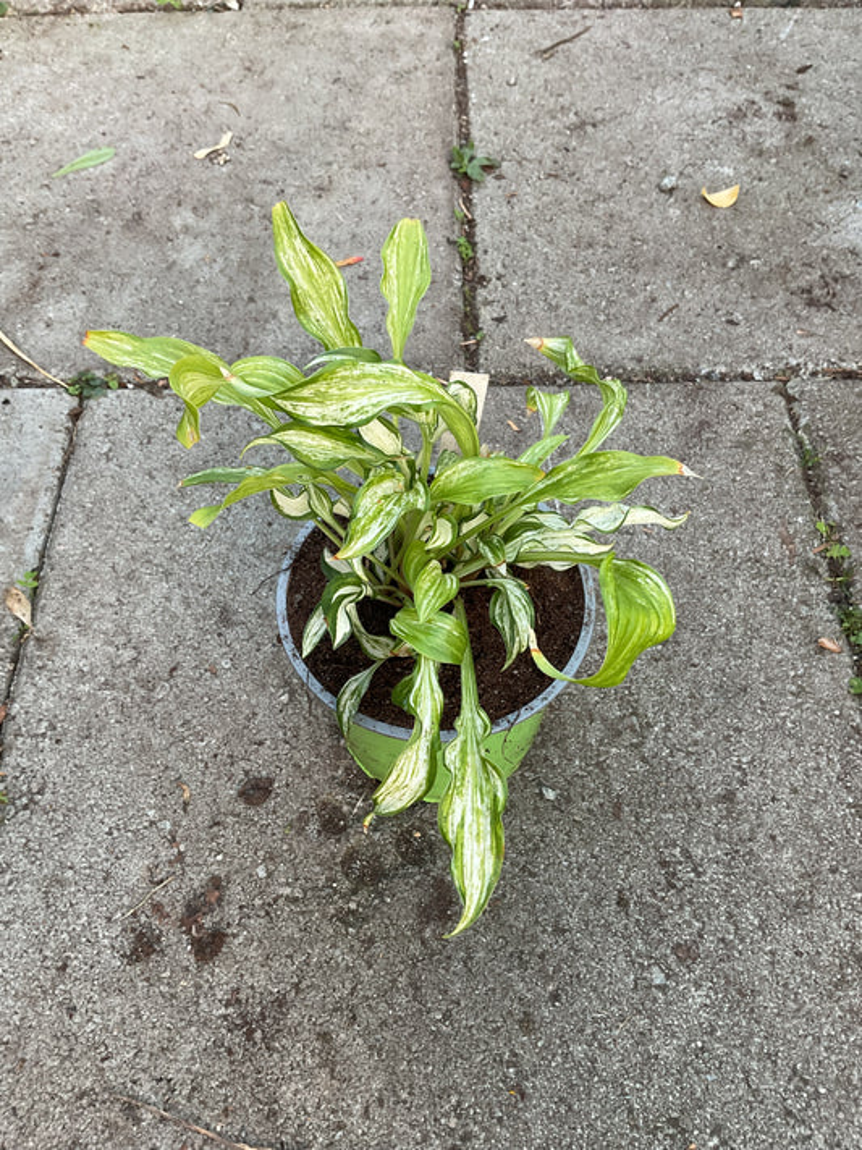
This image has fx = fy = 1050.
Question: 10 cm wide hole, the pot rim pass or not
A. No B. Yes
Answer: A

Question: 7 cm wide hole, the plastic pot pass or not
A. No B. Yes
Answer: A

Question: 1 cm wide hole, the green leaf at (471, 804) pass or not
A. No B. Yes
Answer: A

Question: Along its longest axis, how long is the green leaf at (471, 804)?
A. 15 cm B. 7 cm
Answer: A

